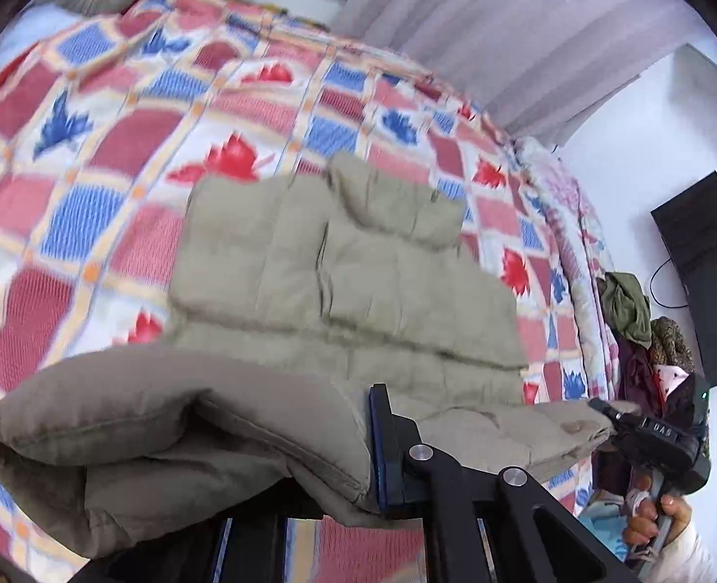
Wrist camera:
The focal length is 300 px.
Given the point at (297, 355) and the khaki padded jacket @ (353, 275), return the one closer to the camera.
the point at (297, 355)
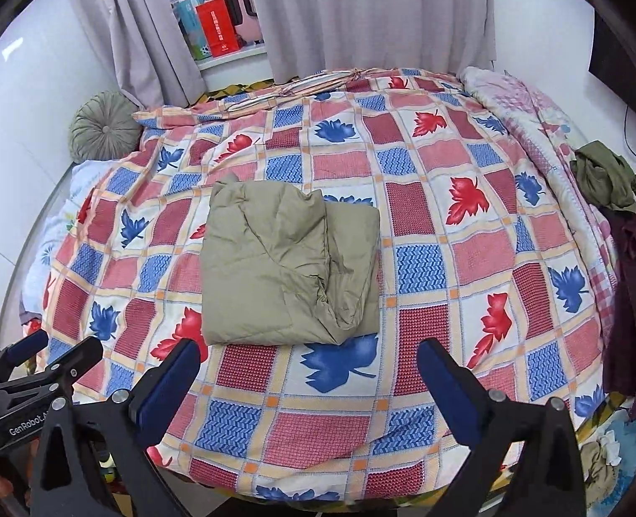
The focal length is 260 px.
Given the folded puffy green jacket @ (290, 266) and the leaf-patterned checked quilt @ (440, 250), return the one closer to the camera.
the folded puffy green jacket
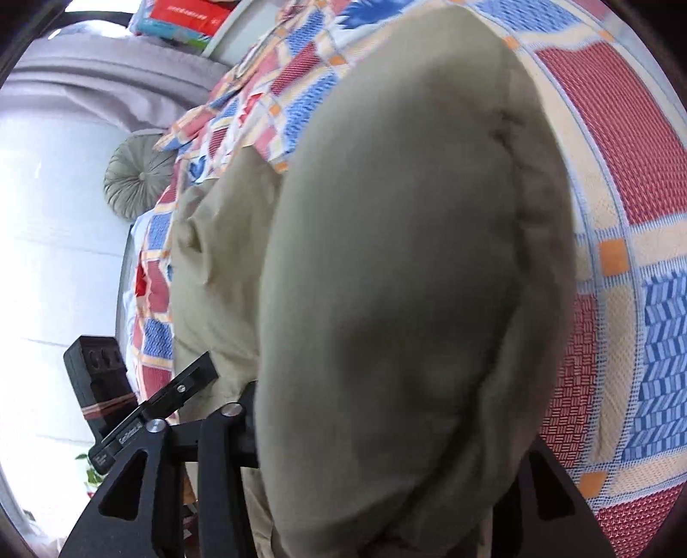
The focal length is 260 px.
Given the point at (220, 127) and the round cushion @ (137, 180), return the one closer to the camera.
the point at (220, 127)
